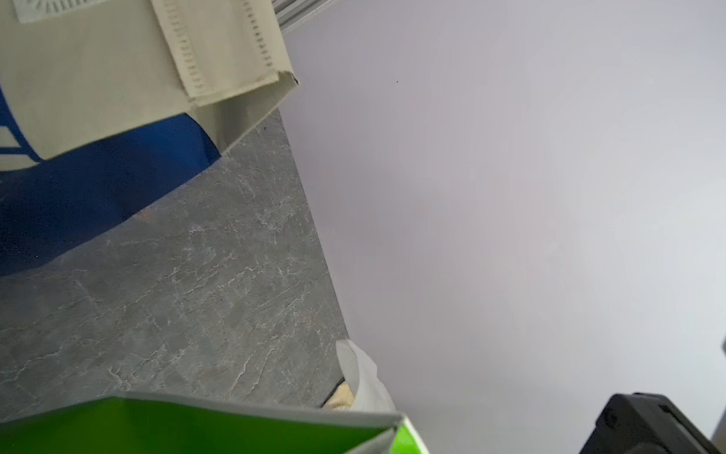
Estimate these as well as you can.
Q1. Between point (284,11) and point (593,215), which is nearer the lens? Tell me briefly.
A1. For point (593,215) versus point (284,11), closer to the camera is point (593,215).

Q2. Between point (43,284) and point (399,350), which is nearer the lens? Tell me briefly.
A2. For point (399,350) versus point (43,284), closer to the camera is point (43,284).

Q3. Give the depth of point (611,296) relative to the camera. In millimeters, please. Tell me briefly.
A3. The estimated depth of point (611,296) from the camera is 571 mm.

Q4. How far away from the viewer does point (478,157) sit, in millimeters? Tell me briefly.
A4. Looking through the camera, point (478,157) is about 632 mm away.

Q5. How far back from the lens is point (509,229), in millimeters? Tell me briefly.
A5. Relative to the camera, point (509,229) sits at a depth of 620 mm.

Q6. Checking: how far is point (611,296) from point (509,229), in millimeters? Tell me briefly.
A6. A string stretched from point (611,296) to point (509,229) would measure 175 mm.

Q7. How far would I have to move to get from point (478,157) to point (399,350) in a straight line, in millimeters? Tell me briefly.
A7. As the crow flies, point (478,157) to point (399,350) is 336 mm.

